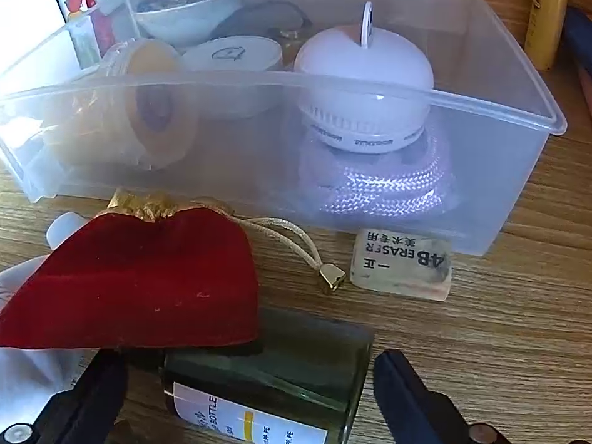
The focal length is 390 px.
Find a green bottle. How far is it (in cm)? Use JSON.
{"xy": [272, 392], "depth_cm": 9.1}
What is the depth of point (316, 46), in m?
0.141
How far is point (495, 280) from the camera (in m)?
0.136
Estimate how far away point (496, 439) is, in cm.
6.5
